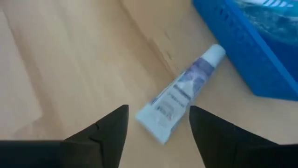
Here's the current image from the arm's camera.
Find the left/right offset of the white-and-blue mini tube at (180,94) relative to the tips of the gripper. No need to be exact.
2 centimeters right
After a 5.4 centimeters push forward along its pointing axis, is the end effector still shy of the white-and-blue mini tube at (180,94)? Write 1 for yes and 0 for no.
0
